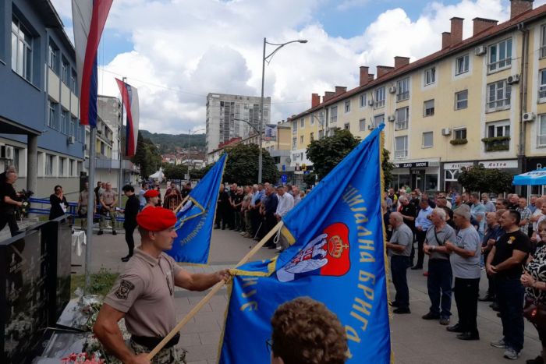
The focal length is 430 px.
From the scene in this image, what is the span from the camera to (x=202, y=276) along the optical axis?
10.6 ft

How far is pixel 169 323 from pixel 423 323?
16.0 ft

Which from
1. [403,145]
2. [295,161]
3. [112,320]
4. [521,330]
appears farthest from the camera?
[295,161]

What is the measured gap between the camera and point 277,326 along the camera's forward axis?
1805 millimetres

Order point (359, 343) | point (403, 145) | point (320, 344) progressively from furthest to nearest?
point (403, 145), point (359, 343), point (320, 344)

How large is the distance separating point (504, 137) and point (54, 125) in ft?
91.7

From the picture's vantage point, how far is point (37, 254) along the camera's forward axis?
3861 mm

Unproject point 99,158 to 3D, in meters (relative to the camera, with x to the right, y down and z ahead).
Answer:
(-21.70, -2.93, 53.50)

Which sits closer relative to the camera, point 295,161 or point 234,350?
point 234,350

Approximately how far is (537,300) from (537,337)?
5.74ft

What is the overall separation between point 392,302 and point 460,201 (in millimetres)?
7523

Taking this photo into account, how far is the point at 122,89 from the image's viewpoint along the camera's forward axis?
15.6 m

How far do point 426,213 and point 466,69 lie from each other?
953 inches

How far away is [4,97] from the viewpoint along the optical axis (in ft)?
43.9

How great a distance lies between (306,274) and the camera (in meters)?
3.12

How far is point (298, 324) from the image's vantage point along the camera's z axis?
5.71 ft

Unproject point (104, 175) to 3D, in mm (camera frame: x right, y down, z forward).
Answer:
(-22712, -843, 57812)

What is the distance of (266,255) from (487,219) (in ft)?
19.8

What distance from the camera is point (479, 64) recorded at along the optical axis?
1175 inches

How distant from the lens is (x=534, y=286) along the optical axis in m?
4.64

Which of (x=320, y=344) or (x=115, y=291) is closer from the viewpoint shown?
(x=320, y=344)

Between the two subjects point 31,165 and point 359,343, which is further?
point 31,165

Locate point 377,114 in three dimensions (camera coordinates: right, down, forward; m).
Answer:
(10.21, -6.66, 41.97)
